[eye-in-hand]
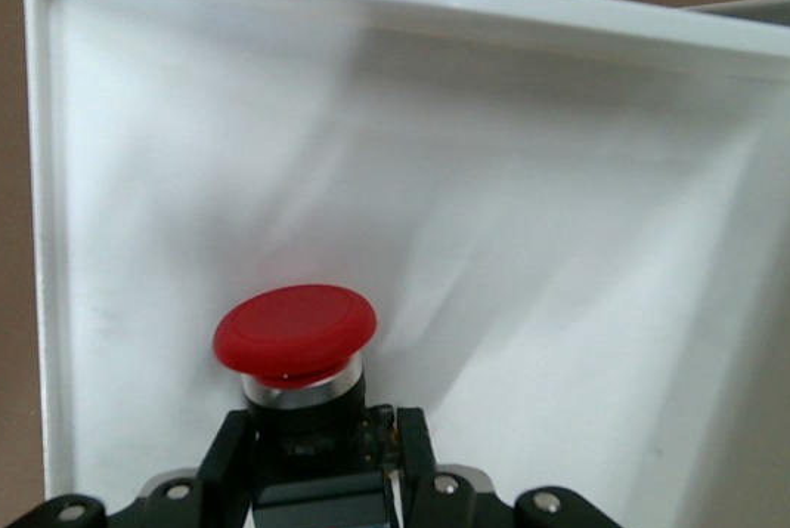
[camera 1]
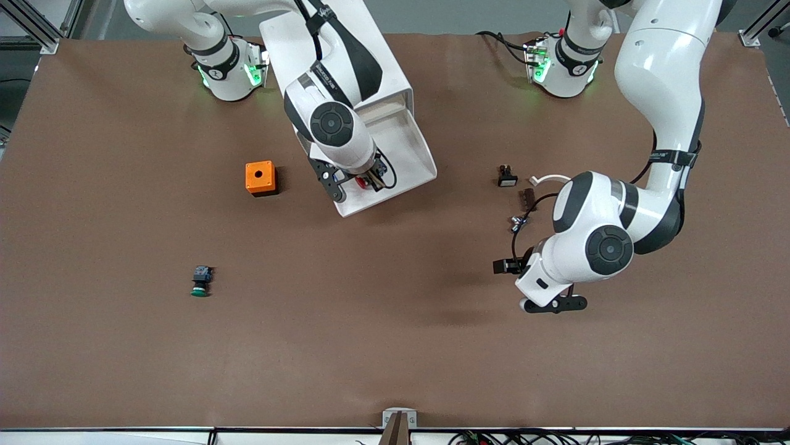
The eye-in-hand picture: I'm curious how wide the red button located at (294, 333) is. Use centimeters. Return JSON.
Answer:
{"value_cm": 3.7}
